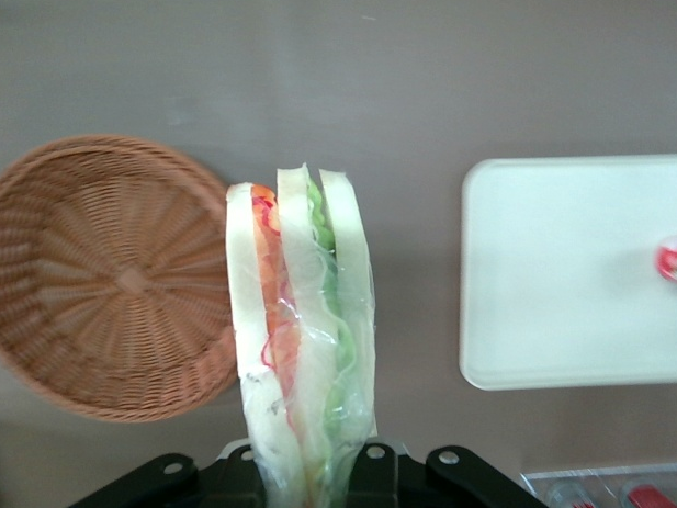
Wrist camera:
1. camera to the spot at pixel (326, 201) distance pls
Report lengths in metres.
Approximately 0.145 m.
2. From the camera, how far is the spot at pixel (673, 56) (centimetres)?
Approximately 44.9 cm.
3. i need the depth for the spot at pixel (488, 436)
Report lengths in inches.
Approximately 20.3 in.
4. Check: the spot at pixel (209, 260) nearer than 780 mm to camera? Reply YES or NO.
YES.
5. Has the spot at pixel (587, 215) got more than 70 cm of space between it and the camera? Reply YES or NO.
NO.
